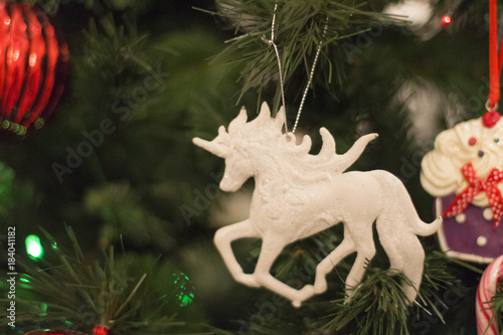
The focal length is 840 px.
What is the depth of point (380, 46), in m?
0.364
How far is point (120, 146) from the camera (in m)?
0.397
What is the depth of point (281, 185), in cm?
33.5
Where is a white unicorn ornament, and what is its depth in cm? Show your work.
Location: (314, 203)
Opposite edges: (193, 141), (423, 260)
Size in pixels = √((423 - 193)² + (260 - 141)²) = 259 px
True size ≈ 10.3 cm
Distance from the camera = focal length × true size / size in pixels = 840 × 10.3 / 259 = 33.4 cm
